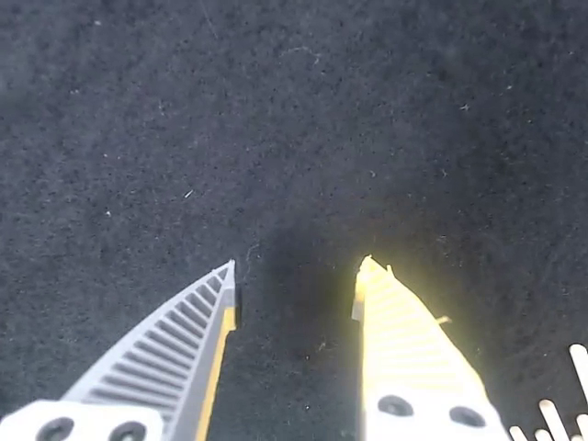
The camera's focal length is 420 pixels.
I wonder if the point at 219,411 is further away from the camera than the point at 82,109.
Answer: yes
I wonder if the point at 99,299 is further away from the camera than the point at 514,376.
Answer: no
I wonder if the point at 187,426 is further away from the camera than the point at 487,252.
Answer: no
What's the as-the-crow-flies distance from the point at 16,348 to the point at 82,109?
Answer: It's about 9.0 cm.
